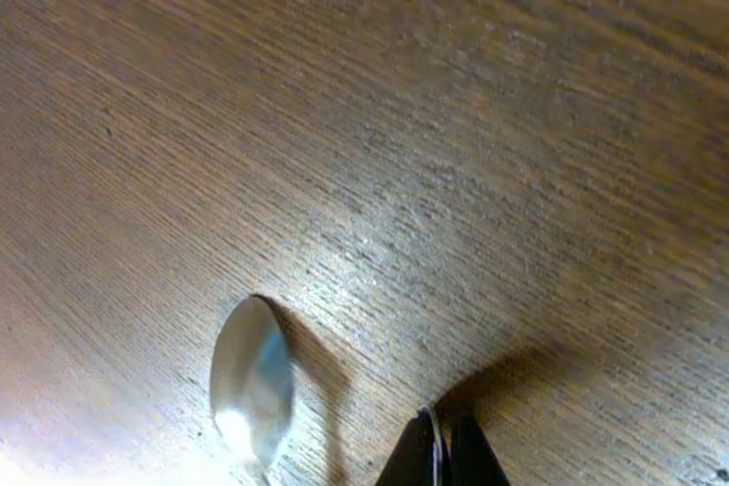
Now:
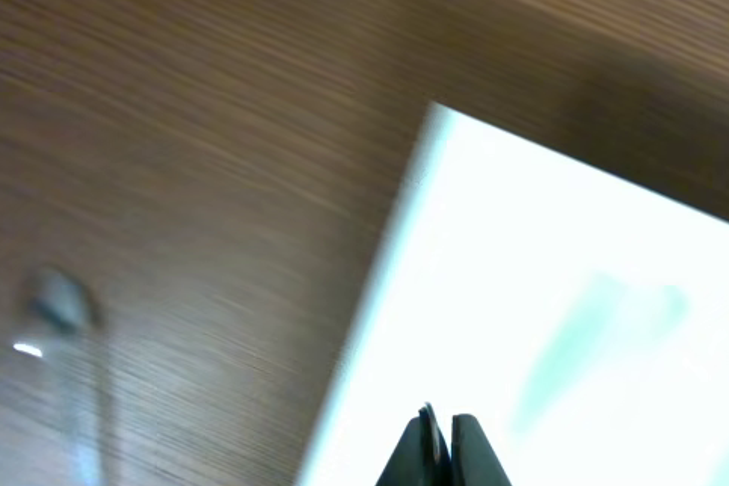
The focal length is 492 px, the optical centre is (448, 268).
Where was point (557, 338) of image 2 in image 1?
out of view
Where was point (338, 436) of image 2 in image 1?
out of view
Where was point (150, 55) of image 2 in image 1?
out of view
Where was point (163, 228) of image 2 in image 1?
[527, 278]
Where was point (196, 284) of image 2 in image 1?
[595, 425]
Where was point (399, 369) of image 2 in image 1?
out of view
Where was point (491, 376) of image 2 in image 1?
out of view
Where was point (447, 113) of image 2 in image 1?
out of view
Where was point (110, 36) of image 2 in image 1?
out of view
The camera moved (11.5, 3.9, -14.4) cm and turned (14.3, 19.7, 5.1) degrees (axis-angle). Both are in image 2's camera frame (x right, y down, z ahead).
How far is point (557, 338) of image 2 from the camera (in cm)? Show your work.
Same point in image 1: out of view, so can't triangulate
Depth by eye ≈ 20.0 cm
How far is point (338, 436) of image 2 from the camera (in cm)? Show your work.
Same point in image 1: out of view, so can't triangulate
Depth by eye ≈ 22.7 cm
